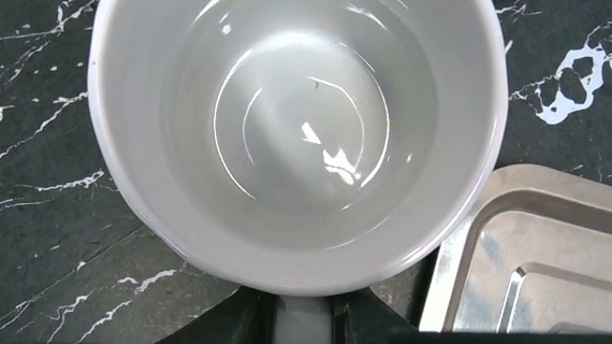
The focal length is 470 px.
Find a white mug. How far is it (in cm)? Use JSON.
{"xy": [300, 66], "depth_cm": 11.0}
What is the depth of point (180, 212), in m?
0.100
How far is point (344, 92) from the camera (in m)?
0.111
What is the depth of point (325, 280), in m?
0.098
